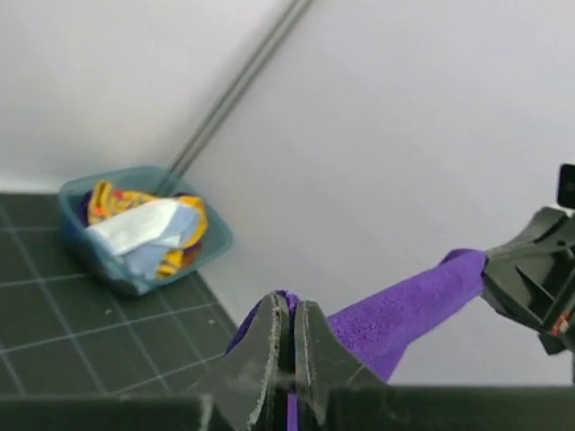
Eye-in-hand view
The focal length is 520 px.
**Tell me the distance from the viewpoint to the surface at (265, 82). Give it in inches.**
Its depth is about 42.5 in.

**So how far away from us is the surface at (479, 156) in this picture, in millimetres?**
That's 868 mm.

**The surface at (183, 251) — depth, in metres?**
I'd estimate 1.011 m.

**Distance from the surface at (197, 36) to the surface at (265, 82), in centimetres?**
Straight line: 18.4 cm.

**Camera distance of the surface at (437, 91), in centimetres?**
Approximately 90.3 cm.

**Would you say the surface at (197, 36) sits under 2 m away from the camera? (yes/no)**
Yes

